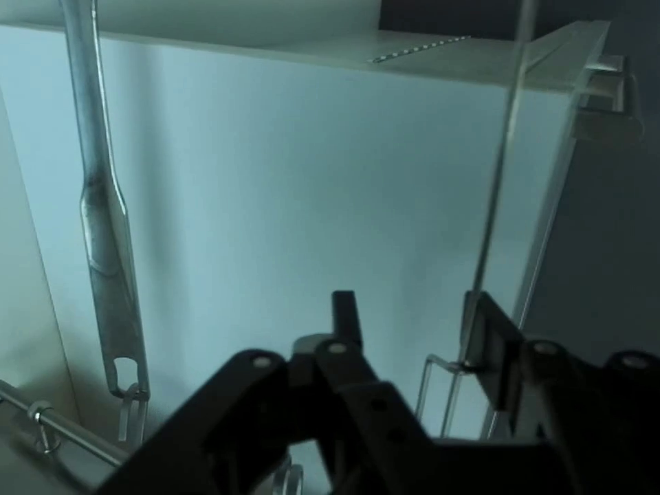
In this image, the depth of the spot at (448, 75) is roughly 190 mm.
The rail at (71, 434) sits deeper in the scene than the flat handle at (105, 240), by 87 mm.
Measured from the camera, the thin handle at (493, 201) is 196 mm away.
Along the camera's viewing axis, the spot at (657, 161) is 700 mm out.
Ranking the spot at (135, 164) and the spot at (526, 215) by depth, the farther comes out as the spot at (135, 164).
